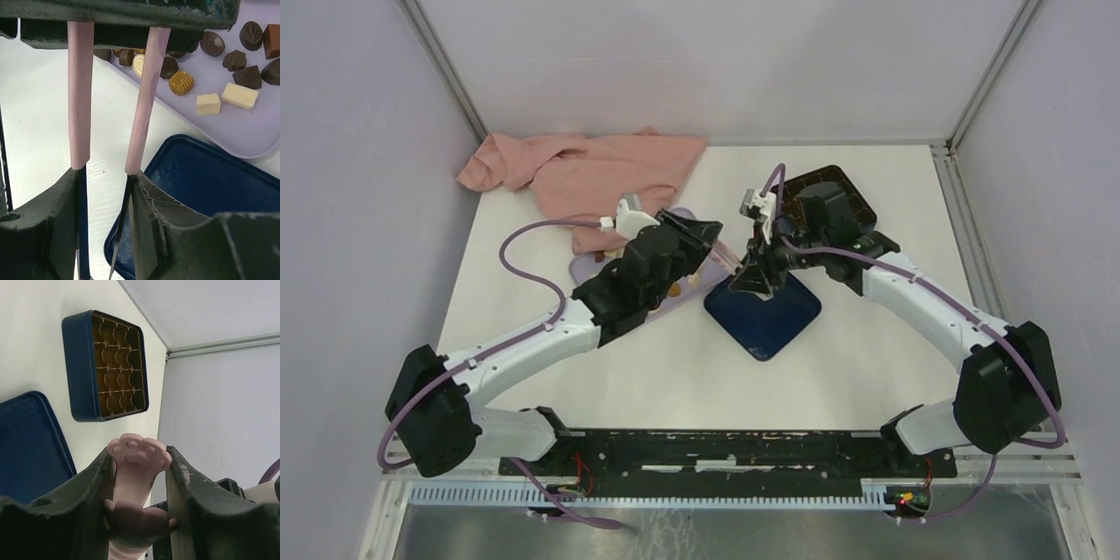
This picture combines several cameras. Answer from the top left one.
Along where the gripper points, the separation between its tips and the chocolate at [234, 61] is 18.8 centimetres.
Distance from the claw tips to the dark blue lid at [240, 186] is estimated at 21.0 centimetres.
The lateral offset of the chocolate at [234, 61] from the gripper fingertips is 15.8 centimetres to the right.
